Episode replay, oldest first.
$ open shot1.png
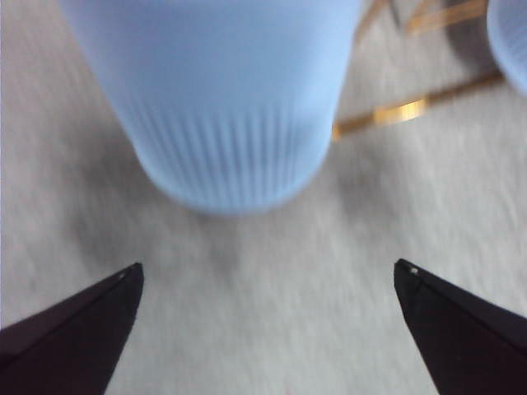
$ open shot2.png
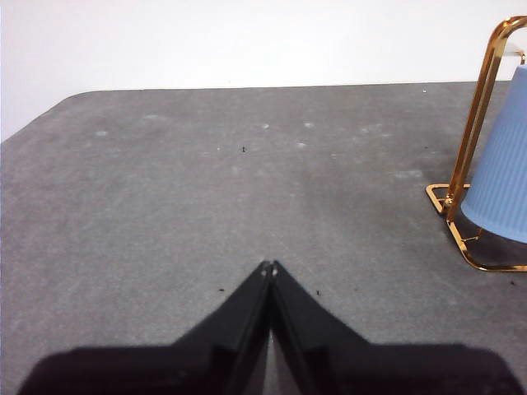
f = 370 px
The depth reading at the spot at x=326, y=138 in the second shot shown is 20.0 inches.
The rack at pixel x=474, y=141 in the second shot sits 12.1 inches from the camera.
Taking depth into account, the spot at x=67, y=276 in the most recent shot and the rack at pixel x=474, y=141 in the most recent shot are 13.6 inches apart.
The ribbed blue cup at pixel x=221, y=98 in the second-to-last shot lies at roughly 3.6 inches from the camera.
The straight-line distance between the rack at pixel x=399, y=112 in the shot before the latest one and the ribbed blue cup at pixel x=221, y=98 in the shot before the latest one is 5.6 inches.
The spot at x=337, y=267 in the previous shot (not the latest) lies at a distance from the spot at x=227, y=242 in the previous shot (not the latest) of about 2.4 inches.
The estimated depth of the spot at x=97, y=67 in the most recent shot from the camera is 27.4 inches.
